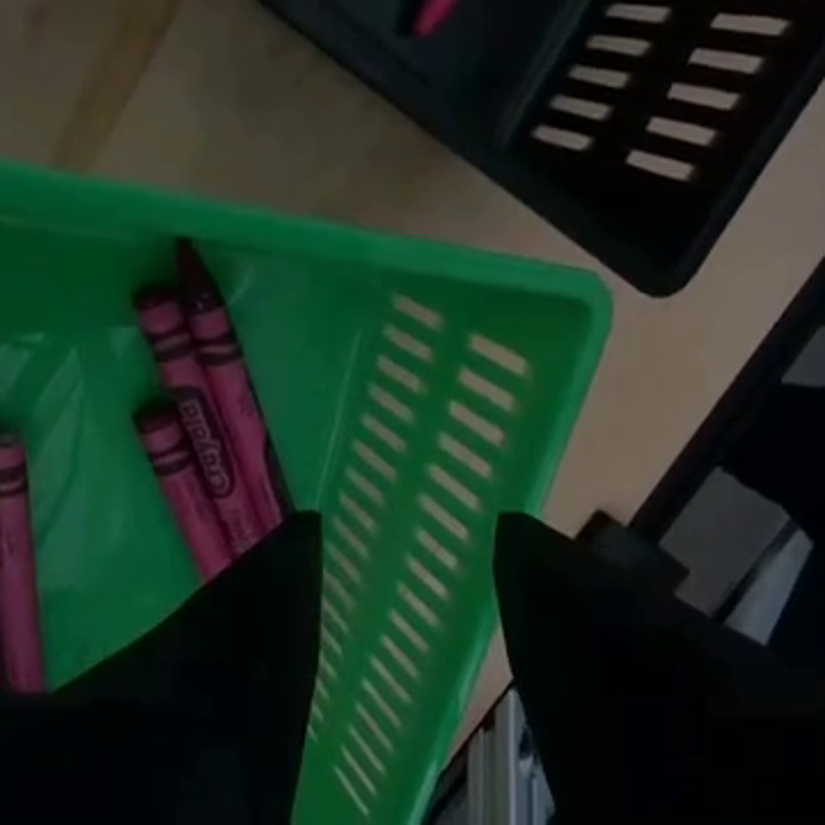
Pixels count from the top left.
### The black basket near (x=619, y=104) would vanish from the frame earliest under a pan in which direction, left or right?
left

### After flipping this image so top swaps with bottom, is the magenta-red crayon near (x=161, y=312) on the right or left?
left

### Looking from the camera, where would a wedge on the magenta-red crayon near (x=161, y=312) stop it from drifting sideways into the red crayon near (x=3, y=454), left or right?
left

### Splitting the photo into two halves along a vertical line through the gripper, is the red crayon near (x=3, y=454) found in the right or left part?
left

